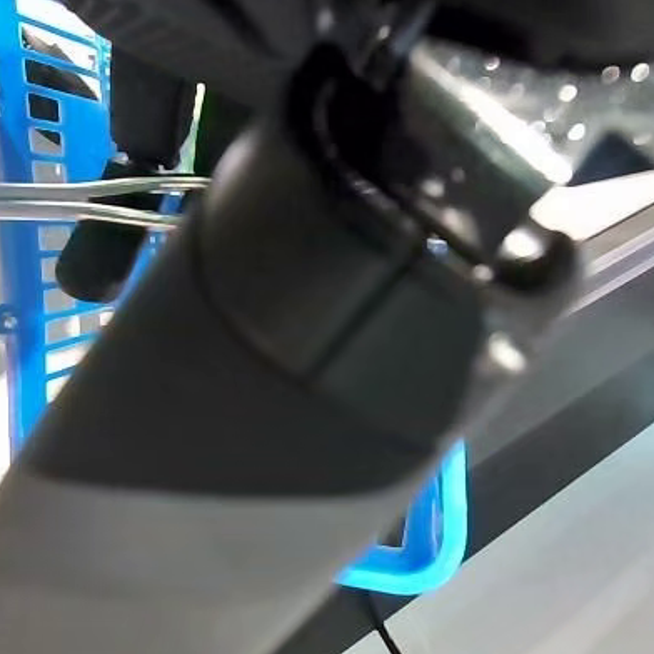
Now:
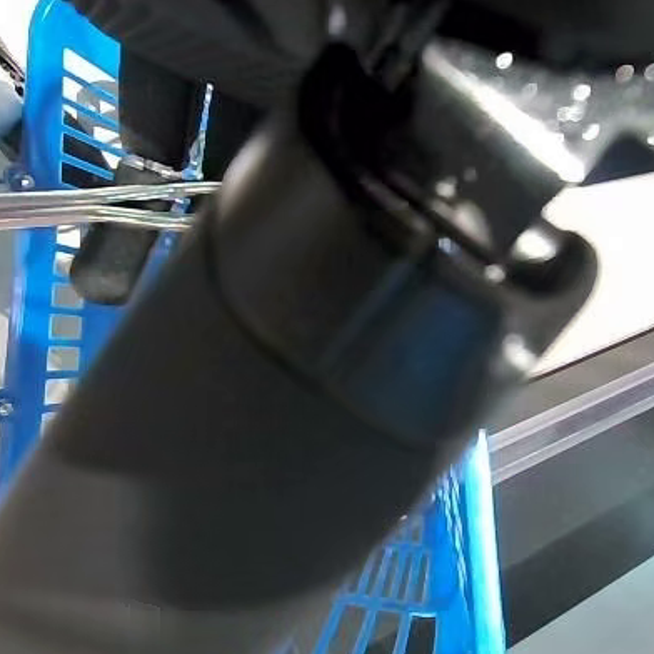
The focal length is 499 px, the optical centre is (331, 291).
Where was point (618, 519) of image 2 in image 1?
[616, 387]
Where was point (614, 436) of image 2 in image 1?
[603, 306]
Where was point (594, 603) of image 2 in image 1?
[602, 466]
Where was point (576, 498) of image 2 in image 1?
[572, 367]
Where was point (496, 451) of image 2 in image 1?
hidden
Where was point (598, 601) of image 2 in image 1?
[605, 464]
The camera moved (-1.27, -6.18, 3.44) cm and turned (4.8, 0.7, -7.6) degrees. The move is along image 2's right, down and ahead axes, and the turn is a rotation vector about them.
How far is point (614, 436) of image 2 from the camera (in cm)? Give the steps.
Match in image 1: (603, 306)
Lens distortion: small
Corrected for the turn = (603, 306) rotated by (-4.8, -0.7, 7.6) degrees = (590, 383)
Shift in y = 383 − 436 = -53 px
Pixels from centre = 383 − 291 = 92 px
Depth = (focal length × move down − pixels from centre × move ahead) ÷ shift = (499 × (-6.18) − 92 × 3.44) ÷ (-53) = (-3083.82 − 316.48) ÷ (-53) = -3400.3 ÷ (-53) = 64.2 cm
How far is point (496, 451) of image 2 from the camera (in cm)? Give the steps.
Match in image 1: hidden, so can't triangulate
Depth ≈ 62.8 cm
